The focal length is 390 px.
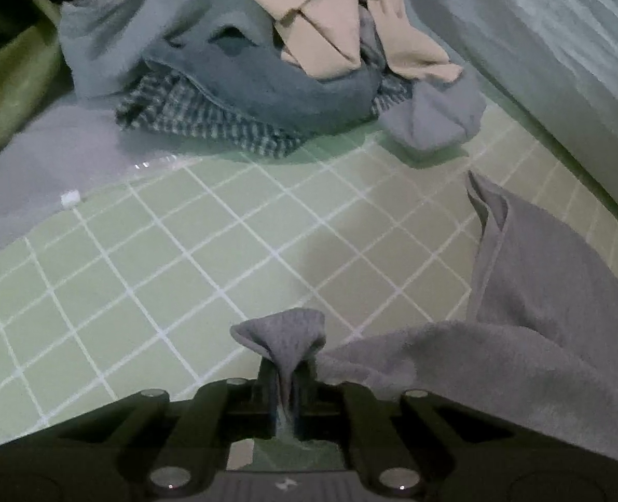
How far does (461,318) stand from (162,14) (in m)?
0.381

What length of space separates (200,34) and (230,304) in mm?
260

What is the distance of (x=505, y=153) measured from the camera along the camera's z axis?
0.418 meters

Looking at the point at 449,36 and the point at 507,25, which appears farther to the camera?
the point at 449,36

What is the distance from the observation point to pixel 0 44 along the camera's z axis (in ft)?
0.965

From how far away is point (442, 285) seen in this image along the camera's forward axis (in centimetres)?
29.0

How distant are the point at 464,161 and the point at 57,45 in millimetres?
472

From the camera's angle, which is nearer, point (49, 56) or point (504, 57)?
point (49, 56)

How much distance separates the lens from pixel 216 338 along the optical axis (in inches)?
9.38

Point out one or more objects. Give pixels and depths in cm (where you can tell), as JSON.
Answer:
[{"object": "grey garment", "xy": [560, 363]}, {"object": "pale bedding", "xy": [570, 25], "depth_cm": 33.0}, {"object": "green gridded mat", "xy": [161, 270], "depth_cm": 25.9}]

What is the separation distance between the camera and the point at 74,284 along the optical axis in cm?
23.9

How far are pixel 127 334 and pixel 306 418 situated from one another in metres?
0.181

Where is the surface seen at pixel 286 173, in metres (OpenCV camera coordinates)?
(-0.019, -0.067, 0.332)

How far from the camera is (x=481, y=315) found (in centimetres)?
28.0

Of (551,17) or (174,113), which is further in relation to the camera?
(551,17)

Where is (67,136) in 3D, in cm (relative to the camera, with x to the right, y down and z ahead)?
(-23.9, -11.7, 32.1)

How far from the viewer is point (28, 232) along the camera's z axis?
0.834 feet

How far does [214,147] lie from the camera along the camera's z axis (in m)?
0.337
